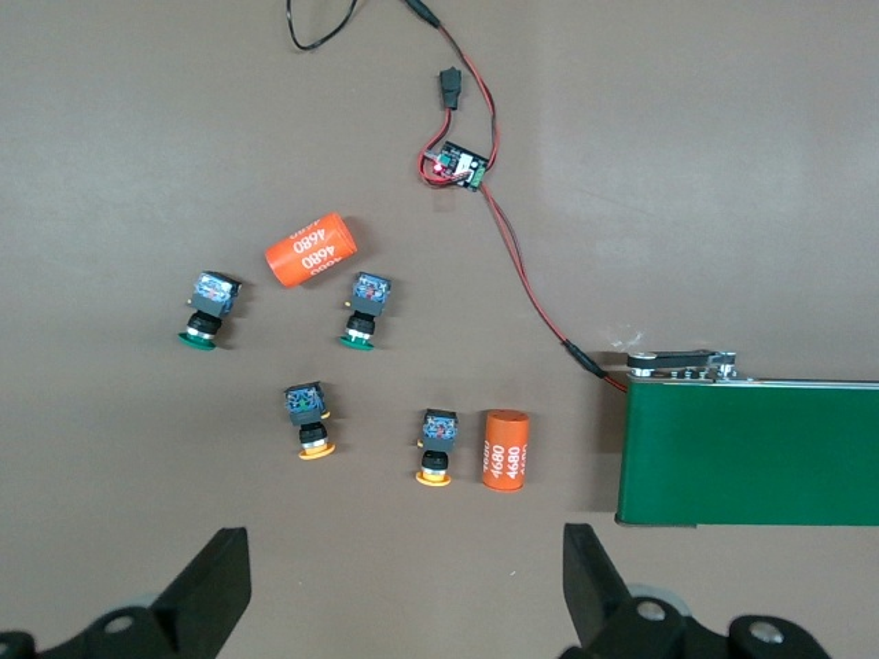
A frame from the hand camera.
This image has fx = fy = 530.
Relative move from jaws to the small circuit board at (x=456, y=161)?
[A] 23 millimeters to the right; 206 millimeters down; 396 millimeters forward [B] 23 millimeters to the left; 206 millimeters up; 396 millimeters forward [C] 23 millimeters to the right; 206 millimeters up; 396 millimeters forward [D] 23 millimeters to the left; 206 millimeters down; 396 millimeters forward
[C] 23 millimeters to the right; 206 millimeters up; 396 millimeters forward
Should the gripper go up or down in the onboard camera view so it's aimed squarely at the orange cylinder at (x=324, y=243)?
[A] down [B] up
[B] up
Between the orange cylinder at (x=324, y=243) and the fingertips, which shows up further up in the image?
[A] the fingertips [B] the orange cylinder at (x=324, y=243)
[B] the orange cylinder at (x=324, y=243)
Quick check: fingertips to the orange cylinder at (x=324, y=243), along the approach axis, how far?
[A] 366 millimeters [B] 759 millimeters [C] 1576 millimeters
[A] 366 millimeters
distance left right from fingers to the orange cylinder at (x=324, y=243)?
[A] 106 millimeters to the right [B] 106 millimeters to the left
[B] 106 millimeters to the left
